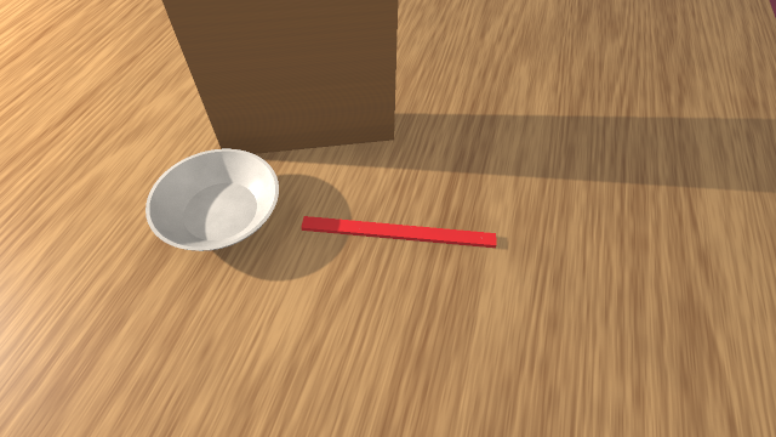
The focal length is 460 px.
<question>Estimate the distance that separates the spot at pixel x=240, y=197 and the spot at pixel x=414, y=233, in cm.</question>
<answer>15.3 cm</answer>
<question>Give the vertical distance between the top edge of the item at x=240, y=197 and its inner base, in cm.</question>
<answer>2.0 cm</answer>
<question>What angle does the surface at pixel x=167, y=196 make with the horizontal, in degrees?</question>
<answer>46 degrees</answer>
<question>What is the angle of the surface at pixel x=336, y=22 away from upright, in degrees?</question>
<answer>0 degrees</answer>
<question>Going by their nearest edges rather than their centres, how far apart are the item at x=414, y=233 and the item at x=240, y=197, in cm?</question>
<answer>2.7 cm</answer>
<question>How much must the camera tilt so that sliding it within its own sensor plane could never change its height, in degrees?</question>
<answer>36 degrees</answer>
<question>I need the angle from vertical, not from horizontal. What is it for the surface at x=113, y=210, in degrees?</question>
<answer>90 degrees</answer>
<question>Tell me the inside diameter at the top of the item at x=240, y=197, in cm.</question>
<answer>9.9 cm</answer>
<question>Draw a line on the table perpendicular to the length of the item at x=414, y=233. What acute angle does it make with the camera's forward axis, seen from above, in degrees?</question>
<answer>6 degrees</answer>
